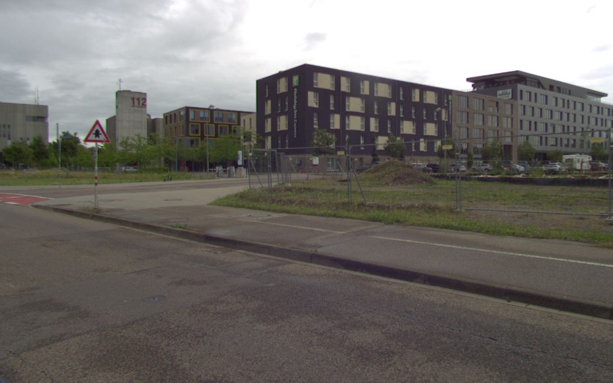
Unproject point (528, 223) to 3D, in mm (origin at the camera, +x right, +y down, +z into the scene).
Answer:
(5323, 742, 10072)

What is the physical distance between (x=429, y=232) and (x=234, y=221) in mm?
5552

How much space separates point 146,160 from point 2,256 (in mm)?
47437

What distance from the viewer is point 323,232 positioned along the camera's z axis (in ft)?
31.5

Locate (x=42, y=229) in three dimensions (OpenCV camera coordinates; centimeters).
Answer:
(-719, 99, 1234)

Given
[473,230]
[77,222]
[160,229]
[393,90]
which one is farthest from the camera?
[393,90]

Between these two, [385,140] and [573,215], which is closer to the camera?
[573,215]

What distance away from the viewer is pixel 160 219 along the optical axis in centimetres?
1285

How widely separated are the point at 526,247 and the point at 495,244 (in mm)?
502

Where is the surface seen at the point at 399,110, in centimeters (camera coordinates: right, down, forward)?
(1671, -1410, 7602)

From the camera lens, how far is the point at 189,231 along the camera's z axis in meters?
10.4

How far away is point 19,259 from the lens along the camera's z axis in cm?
812

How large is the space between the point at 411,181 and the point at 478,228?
20.9 m

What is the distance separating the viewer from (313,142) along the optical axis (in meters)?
53.8

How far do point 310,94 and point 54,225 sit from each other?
179 ft

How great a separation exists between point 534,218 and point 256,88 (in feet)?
231

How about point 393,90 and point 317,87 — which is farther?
point 393,90

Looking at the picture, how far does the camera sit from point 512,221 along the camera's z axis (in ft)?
34.4

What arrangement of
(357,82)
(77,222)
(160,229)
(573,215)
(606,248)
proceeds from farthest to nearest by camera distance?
(357,82) > (77,222) > (573,215) > (160,229) > (606,248)

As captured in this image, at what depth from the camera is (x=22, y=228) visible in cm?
1290

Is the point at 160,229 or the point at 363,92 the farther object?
the point at 363,92

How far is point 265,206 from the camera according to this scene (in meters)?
14.2

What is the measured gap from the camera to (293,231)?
9.85 meters
